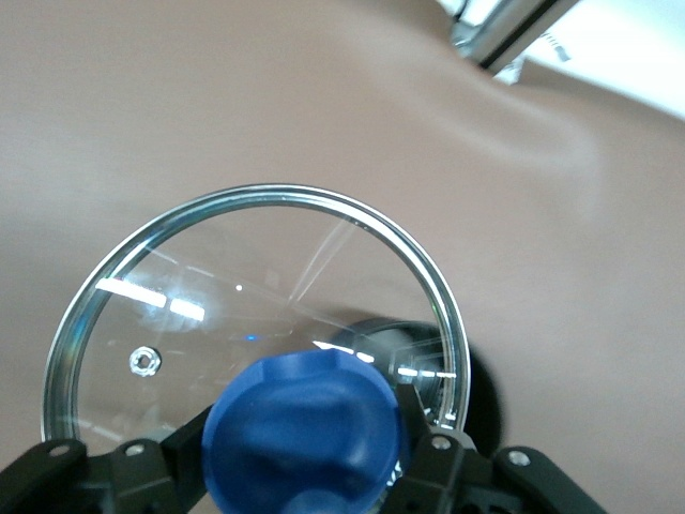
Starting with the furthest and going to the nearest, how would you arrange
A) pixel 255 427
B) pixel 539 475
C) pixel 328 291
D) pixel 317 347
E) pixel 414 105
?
pixel 414 105 > pixel 328 291 > pixel 317 347 > pixel 255 427 > pixel 539 475

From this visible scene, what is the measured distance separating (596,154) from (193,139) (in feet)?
1.397

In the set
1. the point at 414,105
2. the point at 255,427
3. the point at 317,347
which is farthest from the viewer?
the point at 414,105

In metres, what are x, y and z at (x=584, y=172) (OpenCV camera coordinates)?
(0.262, -0.097, 0.452)

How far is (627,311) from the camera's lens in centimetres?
45.5

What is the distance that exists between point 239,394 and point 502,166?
396mm

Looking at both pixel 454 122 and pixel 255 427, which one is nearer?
pixel 255 427

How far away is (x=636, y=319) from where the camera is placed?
0.457 meters

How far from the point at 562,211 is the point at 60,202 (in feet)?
1.621

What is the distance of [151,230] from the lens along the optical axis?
186mm

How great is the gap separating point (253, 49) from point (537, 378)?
440 mm

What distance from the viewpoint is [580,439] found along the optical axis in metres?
0.441

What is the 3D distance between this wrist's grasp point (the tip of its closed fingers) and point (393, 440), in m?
0.044

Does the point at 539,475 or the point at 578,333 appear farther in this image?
the point at 578,333

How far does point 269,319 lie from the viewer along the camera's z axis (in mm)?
363

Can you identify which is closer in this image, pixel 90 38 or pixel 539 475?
pixel 539 475

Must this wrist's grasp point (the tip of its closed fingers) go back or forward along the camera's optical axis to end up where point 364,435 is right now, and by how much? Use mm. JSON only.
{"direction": "back", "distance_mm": 35}

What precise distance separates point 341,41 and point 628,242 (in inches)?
14.93

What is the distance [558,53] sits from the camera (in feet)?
1.460

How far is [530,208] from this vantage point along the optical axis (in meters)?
0.440

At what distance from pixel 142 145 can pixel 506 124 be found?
36.4 cm

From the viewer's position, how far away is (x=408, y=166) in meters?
0.419

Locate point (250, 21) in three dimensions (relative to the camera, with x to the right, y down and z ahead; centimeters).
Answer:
(-9.2, -23.2, 39.8)

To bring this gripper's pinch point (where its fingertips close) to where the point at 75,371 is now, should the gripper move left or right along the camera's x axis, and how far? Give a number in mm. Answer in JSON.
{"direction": "left", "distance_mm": 101}

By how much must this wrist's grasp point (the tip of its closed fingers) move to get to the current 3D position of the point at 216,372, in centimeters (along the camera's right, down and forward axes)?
(-7.9, 1.4, 12.0)

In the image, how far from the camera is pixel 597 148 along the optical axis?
0.456m

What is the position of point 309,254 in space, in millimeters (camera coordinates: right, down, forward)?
(-33, -7, 385)
